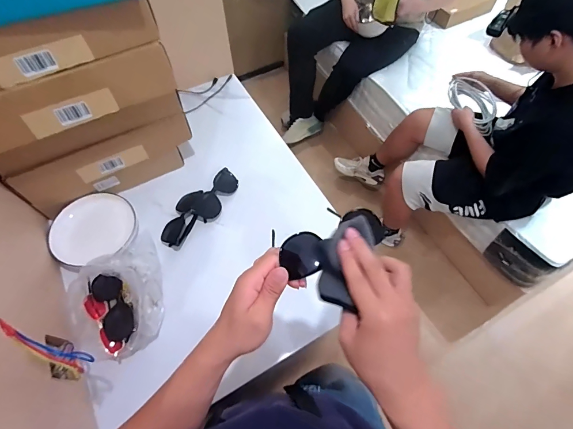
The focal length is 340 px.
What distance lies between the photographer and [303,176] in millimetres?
853

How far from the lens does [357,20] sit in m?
1.59

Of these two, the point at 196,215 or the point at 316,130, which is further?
the point at 316,130

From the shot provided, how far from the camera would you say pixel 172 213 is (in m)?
0.79

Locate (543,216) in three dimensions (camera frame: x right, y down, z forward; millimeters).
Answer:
(946, 6, 1219)

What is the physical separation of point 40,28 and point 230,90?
55.7cm

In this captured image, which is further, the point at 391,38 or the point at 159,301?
the point at 391,38

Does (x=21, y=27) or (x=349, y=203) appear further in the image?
(x=349, y=203)

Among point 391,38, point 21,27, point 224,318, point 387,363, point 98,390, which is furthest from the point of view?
point 391,38

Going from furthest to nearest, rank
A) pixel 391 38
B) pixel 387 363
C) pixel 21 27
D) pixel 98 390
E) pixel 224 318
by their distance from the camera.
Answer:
pixel 391 38
pixel 98 390
pixel 21 27
pixel 224 318
pixel 387 363

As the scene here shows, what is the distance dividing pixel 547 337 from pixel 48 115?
2065mm

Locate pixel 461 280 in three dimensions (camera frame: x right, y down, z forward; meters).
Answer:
(0.886, 0.333, 1.701)

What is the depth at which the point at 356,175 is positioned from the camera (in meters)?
1.80

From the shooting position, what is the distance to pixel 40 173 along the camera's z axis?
0.66 meters

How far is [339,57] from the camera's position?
5.772 ft

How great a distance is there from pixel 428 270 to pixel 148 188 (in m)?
1.50

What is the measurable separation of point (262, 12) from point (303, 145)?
808mm

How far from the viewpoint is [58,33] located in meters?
0.50

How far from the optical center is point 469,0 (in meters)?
1.79

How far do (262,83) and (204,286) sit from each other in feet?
5.83

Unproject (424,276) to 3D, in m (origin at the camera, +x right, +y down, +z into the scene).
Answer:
(0.737, 0.331, 1.803)

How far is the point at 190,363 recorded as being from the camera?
1.278 feet

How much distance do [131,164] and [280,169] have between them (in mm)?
352
